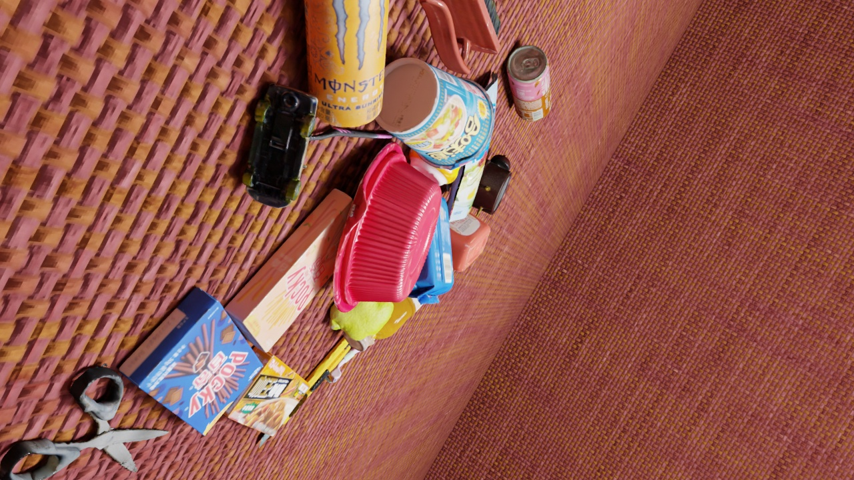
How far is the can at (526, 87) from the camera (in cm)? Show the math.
Endpoints: (526, 45), (531, 121)
Actual size ≈ 11.2 cm
Size in pixels = √((531 − 526)² + (121 − 45)²) = 76 px
Focal length ≈ 610 px
Depth = focal length × actual size ÷ size in pixels = 610 × 11.2 ÷ 76 = 89.9 cm
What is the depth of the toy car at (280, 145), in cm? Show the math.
Endpoints: (291, 88), (264, 204)
Actual size ≈ 8.9 cm
Size in pixels = √((291 − 264)² + (204 − 88)²) = 119 px
Depth = focal length × actual size ÷ size in pixels = 610 × 8.9 ÷ 119 = 45.6 cm
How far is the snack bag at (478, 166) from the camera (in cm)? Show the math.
Endpoints: (497, 75), (453, 221)
Actual size ≈ 20.7 cm
Size in pixels = √((497 − 453)² + (221 − 75)²) = 152 px
Depth = focal length × actual size ÷ size in pixels = 610 × 20.7 ÷ 152 = 83.1 cm
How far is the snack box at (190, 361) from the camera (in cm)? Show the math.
Endpoints: (221, 304), (143, 391)
Actual size ≈ 10.2 cm
Size in pixels = √((221 − 143)² + (391 − 304)²) = 117 px
Depth = focal length × actual size ÷ size in pixels = 610 × 10.2 ÷ 117 = 53.2 cm
